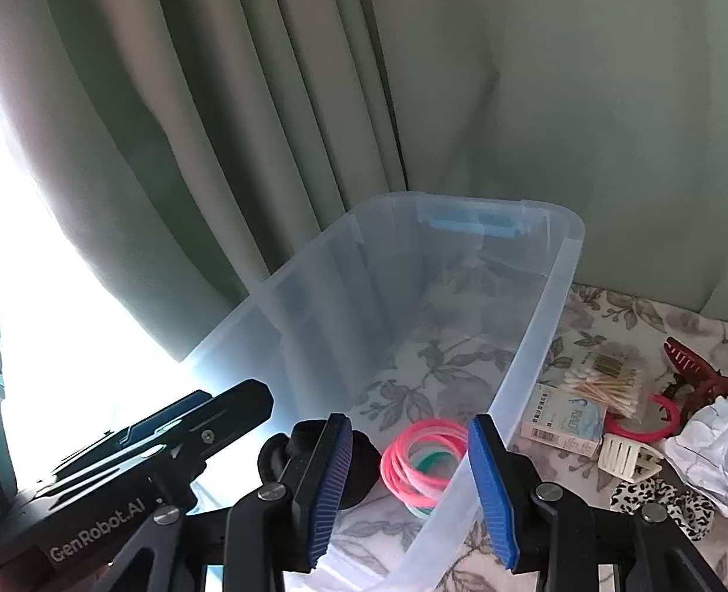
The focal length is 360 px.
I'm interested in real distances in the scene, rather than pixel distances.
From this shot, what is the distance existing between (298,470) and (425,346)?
0.32 meters

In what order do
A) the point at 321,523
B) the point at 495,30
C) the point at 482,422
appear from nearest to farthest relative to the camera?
1. the point at 321,523
2. the point at 482,422
3. the point at 495,30

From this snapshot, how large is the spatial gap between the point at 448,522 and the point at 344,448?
0.07m

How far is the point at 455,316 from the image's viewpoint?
15.10 inches

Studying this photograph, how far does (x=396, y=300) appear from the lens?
1.301ft

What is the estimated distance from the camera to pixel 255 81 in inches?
9.70

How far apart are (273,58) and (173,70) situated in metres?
0.09

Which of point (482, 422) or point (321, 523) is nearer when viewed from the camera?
point (321, 523)

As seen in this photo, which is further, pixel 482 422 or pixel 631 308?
pixel 631 308

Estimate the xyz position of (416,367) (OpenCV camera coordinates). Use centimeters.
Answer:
(5.6, 7.6, 37.8)

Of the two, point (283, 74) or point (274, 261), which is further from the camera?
point (274, 261)

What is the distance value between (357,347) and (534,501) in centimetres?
32.1

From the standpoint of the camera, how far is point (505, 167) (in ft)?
1.06

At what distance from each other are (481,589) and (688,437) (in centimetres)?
20.4

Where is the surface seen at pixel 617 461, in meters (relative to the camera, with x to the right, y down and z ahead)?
(0.209, 0.137, 0.223)

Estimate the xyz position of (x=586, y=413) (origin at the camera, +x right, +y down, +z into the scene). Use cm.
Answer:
(19.4, 10.2, 26.2)

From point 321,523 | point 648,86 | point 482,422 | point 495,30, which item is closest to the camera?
point 321,523

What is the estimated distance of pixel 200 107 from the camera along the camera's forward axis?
9.65 inches

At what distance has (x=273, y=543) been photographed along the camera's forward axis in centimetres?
6.0

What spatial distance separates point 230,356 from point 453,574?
0.827 ft

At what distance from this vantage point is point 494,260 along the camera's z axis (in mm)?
297

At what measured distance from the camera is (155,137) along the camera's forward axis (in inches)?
8.65

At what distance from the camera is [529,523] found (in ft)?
0.20
